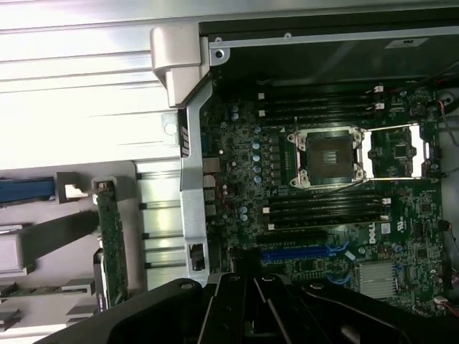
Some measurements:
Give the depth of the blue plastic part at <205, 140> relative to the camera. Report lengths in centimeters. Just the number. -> 34.6
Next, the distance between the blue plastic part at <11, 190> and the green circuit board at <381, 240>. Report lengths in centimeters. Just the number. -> 41.5
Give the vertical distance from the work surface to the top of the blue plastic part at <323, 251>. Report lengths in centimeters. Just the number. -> 1.8
